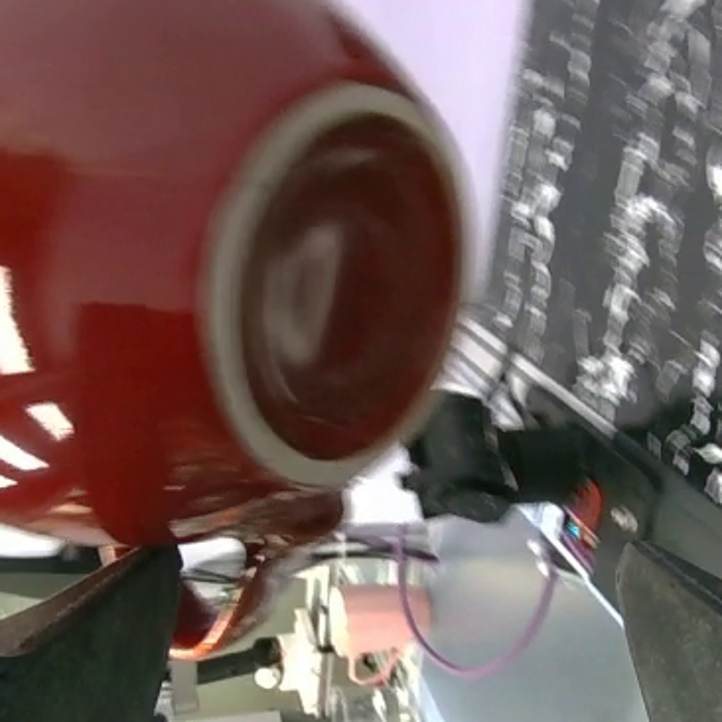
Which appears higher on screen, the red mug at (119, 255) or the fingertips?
The red mug at (119, 255) is higher in the photo.
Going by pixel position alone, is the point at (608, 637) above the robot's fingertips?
No.
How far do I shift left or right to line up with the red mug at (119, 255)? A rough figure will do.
Maybe 3 cm to the left.
